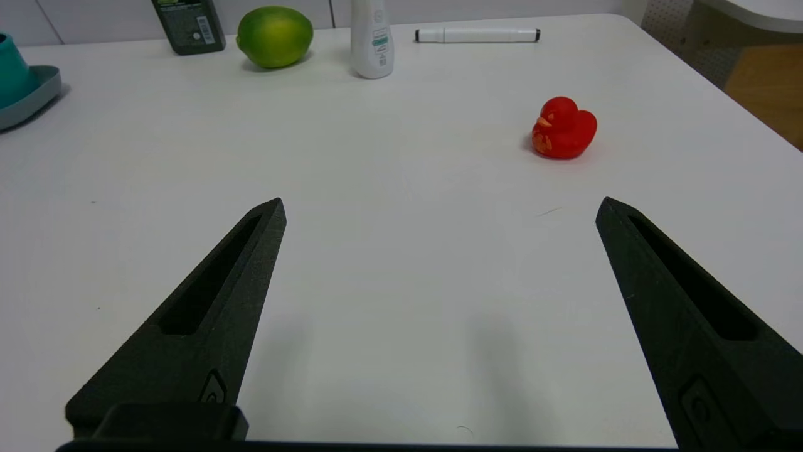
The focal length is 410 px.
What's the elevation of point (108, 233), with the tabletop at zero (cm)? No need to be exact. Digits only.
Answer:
0
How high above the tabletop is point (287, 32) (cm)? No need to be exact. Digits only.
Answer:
4
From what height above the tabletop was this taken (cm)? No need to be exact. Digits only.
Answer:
19
